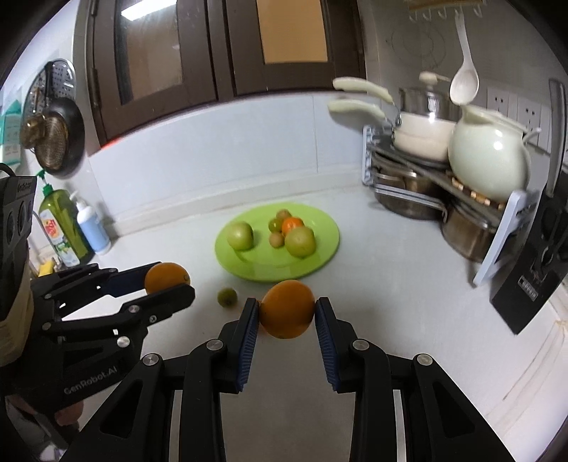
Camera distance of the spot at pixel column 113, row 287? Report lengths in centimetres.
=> In this image, the depth of the spot at pixel column 113, row 287 is roughly 12.4 centimetres.
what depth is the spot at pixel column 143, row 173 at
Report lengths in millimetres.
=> The distance between the lens and the spot at pixel column 143, row 173 is 439 millimetres.
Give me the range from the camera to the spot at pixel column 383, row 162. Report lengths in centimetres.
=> In this image, the depth of the spot at pixel column 383, row 162 is roughly 40.3 centimetres.
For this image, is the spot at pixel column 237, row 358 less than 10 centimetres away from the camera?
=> Yes
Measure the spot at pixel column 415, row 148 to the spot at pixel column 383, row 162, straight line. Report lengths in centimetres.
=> Taking depth into account, the spot at pixel column 415, row 148 and the spot at pixel column 383, row 162 are 7.8 centimetres apart.
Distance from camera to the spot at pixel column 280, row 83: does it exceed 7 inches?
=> Yes
